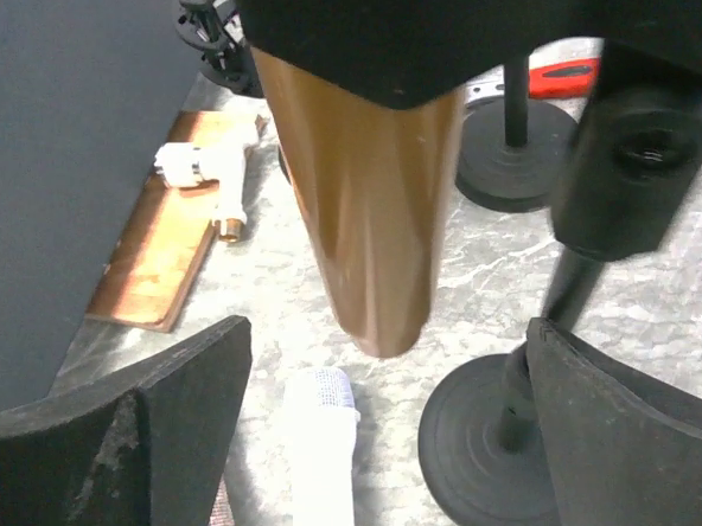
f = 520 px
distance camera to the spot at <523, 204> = 38.1 cm
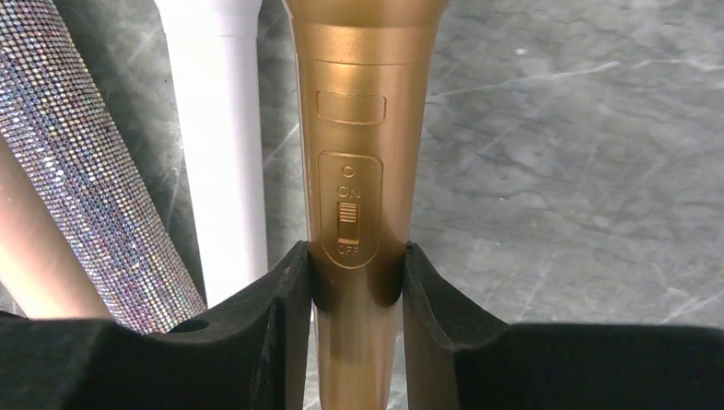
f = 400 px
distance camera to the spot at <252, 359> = 7.2 cm
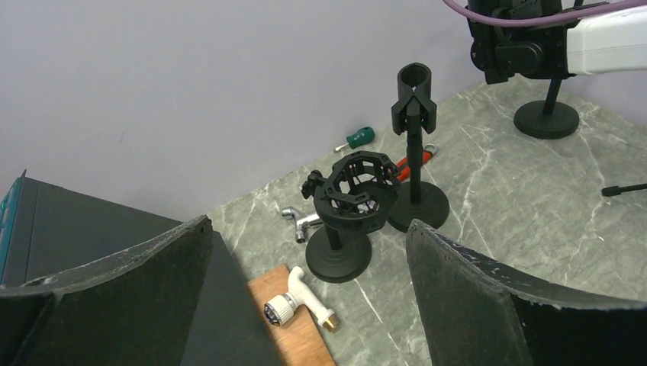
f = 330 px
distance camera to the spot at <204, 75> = 53.0 cm
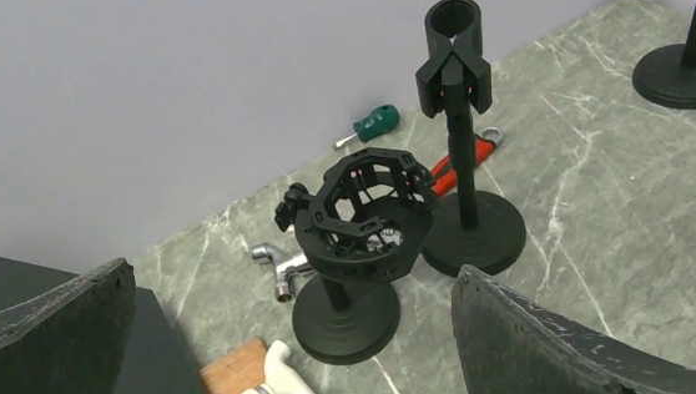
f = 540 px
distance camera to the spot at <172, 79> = 57.4 cm
